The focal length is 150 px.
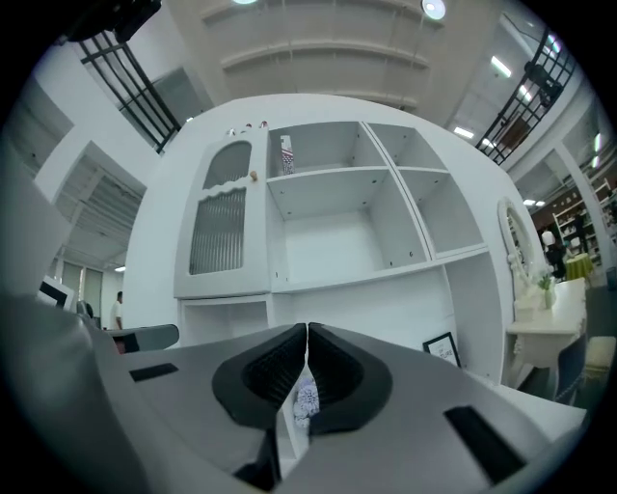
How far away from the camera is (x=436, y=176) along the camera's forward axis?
419mm

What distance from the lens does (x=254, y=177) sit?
0.38 m

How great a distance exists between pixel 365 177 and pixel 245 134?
516 millimetres

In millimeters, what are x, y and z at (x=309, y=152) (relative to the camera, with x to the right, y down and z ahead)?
(13, -481, 643)

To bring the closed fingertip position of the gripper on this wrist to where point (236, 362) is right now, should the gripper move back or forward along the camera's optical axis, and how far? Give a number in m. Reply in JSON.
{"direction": "back", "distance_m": 0.055}

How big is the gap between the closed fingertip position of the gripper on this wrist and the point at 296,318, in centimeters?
46.4

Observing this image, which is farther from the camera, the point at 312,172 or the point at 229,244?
the point at 312,172

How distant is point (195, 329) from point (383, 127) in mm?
1061

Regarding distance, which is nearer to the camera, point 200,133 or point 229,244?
point 229,244

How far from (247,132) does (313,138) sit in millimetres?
293

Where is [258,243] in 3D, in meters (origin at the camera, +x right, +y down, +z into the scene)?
(-0.115, -0.016, 0.335)

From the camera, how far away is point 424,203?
22.73 inches

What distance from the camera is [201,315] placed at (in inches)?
15.05

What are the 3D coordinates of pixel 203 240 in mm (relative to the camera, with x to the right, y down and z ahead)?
(-293, -28, 363)

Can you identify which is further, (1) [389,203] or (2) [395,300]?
(2) [395,300]

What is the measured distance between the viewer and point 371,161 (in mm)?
500

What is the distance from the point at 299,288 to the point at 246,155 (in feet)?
1.60

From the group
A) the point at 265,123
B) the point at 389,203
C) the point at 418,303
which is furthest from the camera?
the point at 265,123

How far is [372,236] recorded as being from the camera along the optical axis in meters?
0.59

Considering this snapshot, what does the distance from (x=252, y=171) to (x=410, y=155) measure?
0.77 metres

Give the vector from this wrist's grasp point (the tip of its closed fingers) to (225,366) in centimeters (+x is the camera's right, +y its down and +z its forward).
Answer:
(-2.7, -0.4, -5.9)

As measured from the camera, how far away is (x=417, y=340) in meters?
0.45

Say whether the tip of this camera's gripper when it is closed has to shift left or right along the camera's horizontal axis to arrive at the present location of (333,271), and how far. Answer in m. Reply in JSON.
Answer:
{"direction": "right", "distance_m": 0.108}

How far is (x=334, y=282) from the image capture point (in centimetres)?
32.6

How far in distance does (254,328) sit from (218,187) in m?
0.53

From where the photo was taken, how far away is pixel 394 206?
41.9 centimetres

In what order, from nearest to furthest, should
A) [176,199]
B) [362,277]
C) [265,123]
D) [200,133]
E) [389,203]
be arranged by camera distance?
1. [362,277]
2. [389,203]
3. [265,123]
4. [176,199]
5. [200,133]
